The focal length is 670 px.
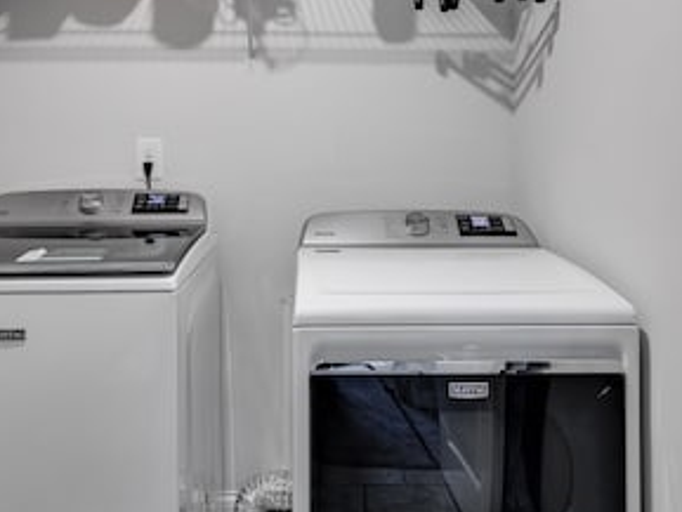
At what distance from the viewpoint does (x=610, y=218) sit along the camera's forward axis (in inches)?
62.3

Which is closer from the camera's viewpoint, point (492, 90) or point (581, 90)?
point (581, 90)

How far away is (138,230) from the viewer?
202cm

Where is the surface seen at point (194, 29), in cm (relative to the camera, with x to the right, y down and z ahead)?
(-49, -75, 209)

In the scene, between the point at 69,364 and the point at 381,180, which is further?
the point at 381,180

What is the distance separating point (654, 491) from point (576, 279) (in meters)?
0.44

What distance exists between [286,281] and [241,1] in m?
0.95

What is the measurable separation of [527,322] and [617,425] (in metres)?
0.28

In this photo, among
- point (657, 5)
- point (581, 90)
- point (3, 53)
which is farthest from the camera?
point (3, 53)

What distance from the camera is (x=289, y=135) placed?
2172 mm

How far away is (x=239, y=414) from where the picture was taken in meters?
2.31

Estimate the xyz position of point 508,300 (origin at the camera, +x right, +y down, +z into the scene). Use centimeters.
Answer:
(34, 8, 145)

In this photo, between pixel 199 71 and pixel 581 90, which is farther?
pixel 199 71

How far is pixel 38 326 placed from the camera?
4.62 feet

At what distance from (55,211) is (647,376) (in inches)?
65.0

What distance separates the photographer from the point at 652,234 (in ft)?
4.53

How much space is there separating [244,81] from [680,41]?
1322 millimetres

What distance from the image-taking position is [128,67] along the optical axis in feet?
6.86

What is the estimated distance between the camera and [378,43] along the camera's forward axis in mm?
2146

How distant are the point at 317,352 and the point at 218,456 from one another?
933 millimetres

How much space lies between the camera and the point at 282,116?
2161 millimetres

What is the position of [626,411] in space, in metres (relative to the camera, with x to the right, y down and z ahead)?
(0.57, 0.30, 1.47)

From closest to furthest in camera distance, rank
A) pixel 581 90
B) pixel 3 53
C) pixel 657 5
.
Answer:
pixel 657 5 < pixel 581 90 < pixel 3 53
